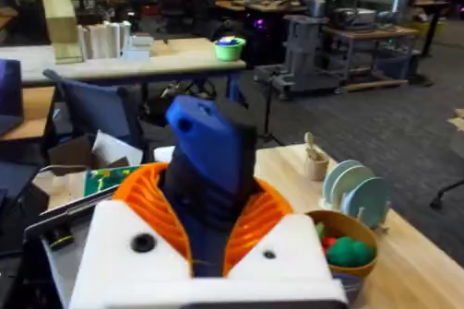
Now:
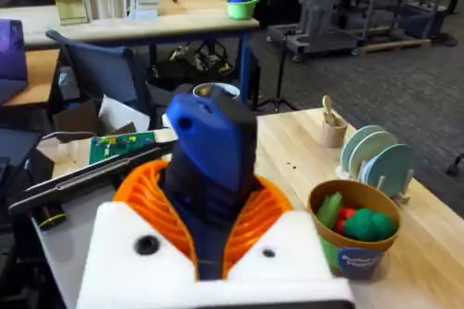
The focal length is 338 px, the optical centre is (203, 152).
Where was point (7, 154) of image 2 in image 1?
[5, 186]
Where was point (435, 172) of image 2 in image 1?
[419, 205]
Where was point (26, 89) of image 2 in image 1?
[21, 124]
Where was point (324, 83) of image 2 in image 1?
[309, 120]
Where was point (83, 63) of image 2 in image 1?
[77, 100]
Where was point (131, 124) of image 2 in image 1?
[124, 159]
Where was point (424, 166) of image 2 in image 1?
[408, 199]
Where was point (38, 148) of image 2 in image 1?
[33, 180]
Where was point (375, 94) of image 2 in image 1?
[359, 131]
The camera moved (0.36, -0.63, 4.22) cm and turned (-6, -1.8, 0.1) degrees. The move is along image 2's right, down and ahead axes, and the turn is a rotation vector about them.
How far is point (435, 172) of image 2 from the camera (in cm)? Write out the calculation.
Same point in image 1: (419, 205)
Lens distortion: small
Without the rotation = (419, 205) rotated by (6, 1.8, -0.1) degrees = (432, 170)
Shift in x = 432 − 435 = -3 px, too small to triangulate
Estimated depth ≈ 223.8 cm
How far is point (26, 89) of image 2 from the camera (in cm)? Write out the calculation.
Same point in image 1: (21, 124)
Lens distortion: small
Without the rotation = (21, 124) rotated by (6, 1.8, -0.1) degrees = (32, 89)
Shift in x = 32 − 26 = 6 px, too small to triangulate
Estimated depth ≈ 134.4 cm
